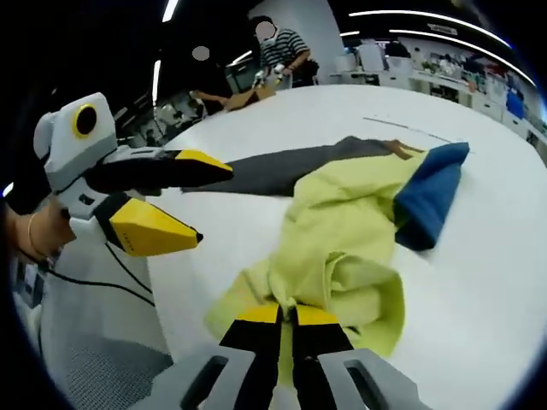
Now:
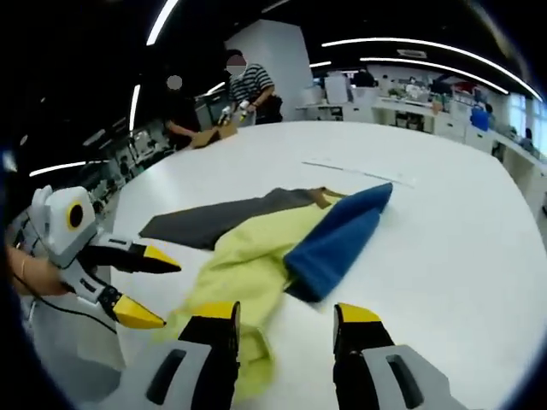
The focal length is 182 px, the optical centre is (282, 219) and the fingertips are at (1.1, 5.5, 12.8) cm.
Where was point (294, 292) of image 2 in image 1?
[402, 239]
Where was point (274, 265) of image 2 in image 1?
[379, 207]
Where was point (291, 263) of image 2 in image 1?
[404, 204]
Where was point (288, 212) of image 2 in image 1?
[371, 158]
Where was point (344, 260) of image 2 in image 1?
[443, 212]
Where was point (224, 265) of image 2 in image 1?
[327, 203]
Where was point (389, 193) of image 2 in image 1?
[467, 152]
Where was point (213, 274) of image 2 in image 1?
[316, 213]
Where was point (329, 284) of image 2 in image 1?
[437, 232]
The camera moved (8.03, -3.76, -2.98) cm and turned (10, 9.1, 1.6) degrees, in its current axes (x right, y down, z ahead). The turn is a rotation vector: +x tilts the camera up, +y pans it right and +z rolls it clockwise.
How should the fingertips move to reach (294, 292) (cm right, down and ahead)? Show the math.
Same point in image 1: (402, 239)
Lens distortion: too large to triangulate
Estimated depth ≈ 19.2 cm
Right of the camera ≈ 1.3 cm
Down from the camera ≈ 8.1 cm
Offset = (right, down, depth) − fingertips = (1.3, 8.1, 19.2) − (1.1, 5.5, 12.8) = (0.2, 2.6, 6.4) cm
Between the fingers? no
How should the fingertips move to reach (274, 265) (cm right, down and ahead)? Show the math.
Same point in image 1: (379, 207)
Lens distortion: too large to triangulate
Estimated depth ≈ 20.3 cm
Right of the camera = (x − centre x) × depth ÷ focal length = (274 − 282) × 20.3 ÷ 182 = -0.9 cm
Down from the camera = (y − centre y) × depth ÷ focal length = (265 − 219) × 20.3 ÷ 182 = 5.1 cm
Offset = (right, down, depth) − fingertips = (-0.9, 5.1, 20.3) − (1.1, 5.5, 12.8) = (-2.0, -0.4, 7.5) cm
Between the fingers? no
